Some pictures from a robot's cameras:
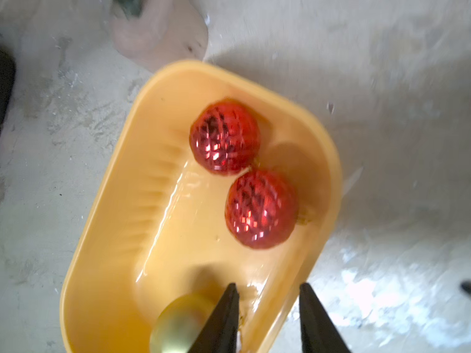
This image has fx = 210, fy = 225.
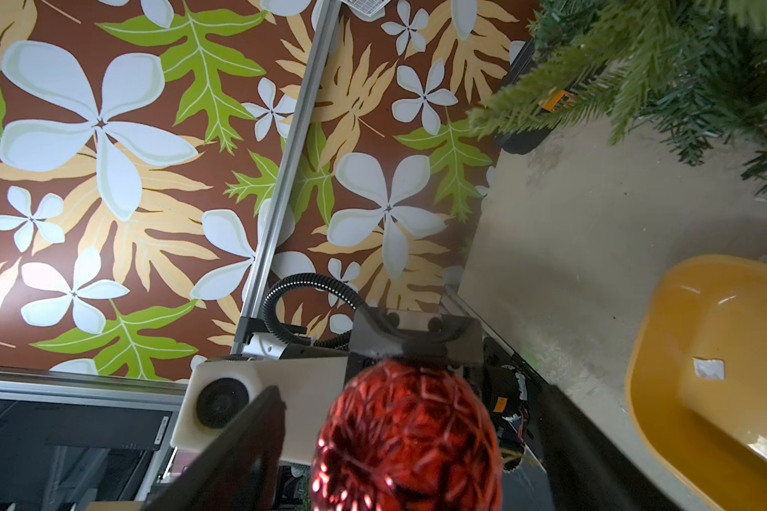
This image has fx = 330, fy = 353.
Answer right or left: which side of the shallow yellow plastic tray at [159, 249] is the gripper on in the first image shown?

right

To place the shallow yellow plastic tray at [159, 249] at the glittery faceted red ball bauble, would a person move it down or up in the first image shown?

up

